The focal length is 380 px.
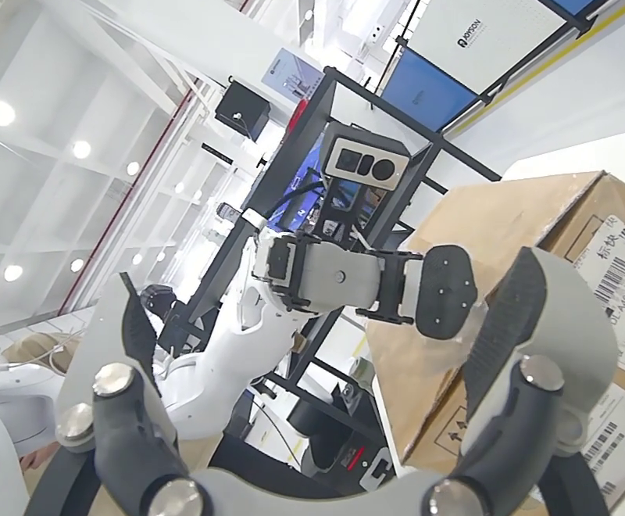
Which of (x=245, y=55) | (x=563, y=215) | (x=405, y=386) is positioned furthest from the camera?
(x=245, y=55)

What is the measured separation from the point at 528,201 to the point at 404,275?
0.403ft

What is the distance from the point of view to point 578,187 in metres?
0.233

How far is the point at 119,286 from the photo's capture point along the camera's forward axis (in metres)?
0.110

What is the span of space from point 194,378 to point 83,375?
1.477 feet

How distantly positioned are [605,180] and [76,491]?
29.1cm

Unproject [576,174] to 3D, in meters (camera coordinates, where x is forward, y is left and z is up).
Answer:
(0.252, -0.188, 0.057)

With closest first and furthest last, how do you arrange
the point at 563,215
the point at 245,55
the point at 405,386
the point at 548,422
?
the point at 548,422 < the point at 563,215 < the point at 405,386 < the point at 245,55

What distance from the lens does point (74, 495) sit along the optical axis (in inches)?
3.04

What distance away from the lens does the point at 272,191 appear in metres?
1.053

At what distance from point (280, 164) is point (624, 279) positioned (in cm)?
84.9

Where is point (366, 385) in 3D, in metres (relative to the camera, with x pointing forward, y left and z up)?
(1.132, -0.155, -0.378)

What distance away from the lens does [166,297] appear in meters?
1.768

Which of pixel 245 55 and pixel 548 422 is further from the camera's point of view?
pixel 245 55

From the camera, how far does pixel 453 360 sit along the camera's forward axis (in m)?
0.257

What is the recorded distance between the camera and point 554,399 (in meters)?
0.066

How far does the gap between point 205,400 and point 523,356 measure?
49.1cm

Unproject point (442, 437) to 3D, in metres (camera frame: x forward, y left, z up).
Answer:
(0.261, -0.088, -0.124)

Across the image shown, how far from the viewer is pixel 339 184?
1.010 ft

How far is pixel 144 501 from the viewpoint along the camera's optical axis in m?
0.064

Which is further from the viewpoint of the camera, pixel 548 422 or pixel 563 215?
pixel 563 215

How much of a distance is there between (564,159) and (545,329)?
0.647 m
